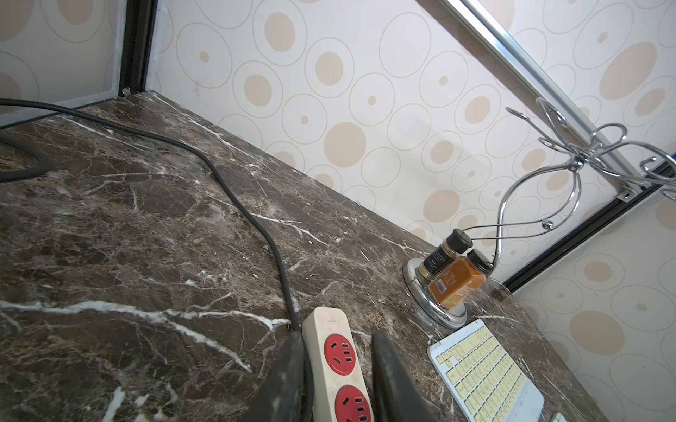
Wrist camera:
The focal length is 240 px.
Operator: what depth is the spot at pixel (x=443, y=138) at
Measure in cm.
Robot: I'd say 58.9 centimetres.
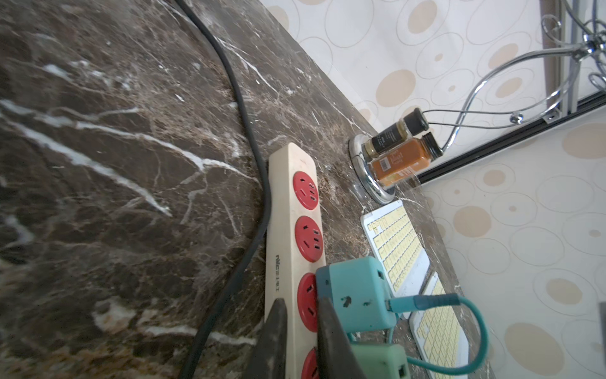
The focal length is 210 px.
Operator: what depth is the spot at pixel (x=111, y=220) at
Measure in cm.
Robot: I'd say 11.6 centimetres.
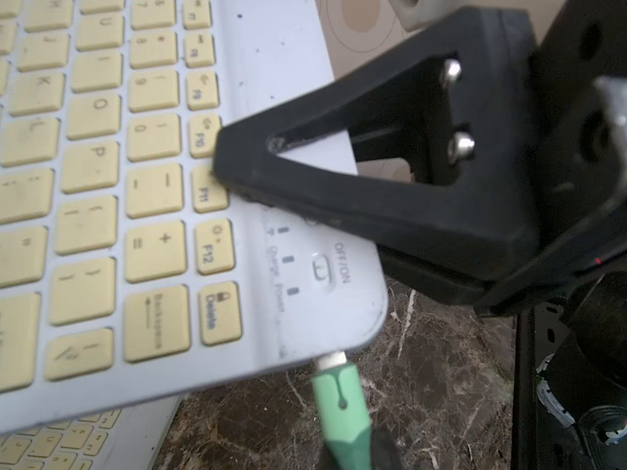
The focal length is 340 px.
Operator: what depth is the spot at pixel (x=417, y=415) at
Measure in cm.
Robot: I'd say 25.5 centimetres.
